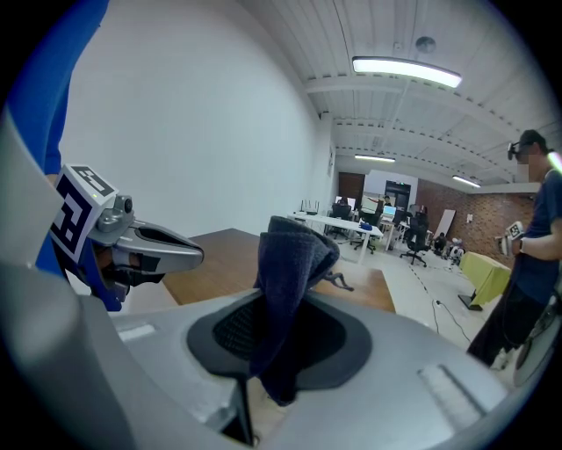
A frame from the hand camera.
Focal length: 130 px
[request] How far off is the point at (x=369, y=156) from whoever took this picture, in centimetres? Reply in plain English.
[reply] 300.2 centimeters from the camera.
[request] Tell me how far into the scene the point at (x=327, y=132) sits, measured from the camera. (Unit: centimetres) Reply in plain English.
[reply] That's 214.8 centimeters.
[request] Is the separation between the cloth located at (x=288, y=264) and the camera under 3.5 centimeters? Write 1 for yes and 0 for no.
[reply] 0
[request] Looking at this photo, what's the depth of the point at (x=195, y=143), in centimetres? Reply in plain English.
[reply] Around 59.7 centimeters.
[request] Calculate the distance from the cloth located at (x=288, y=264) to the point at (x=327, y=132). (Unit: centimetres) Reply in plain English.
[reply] Around 285.4 centimeters, point to point.
